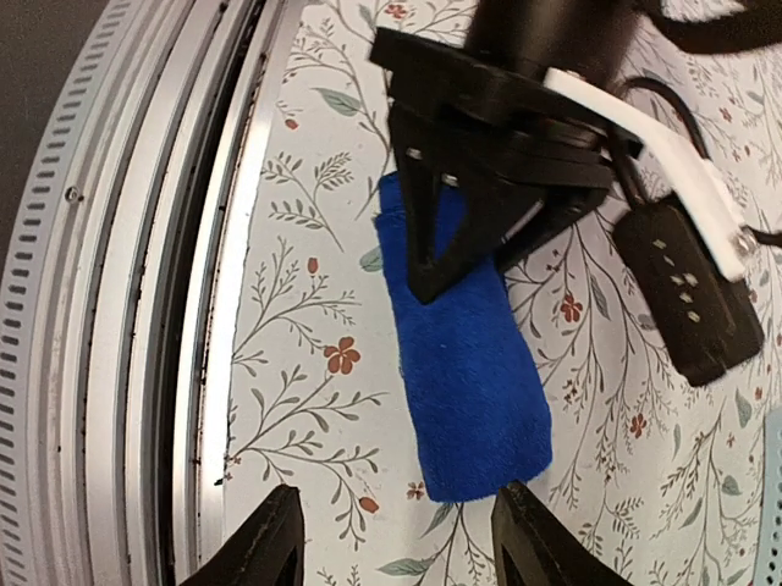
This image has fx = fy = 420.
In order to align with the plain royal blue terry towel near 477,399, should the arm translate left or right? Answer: right
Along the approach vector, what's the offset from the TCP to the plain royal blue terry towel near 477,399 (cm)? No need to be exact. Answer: Still 6 centimeters.
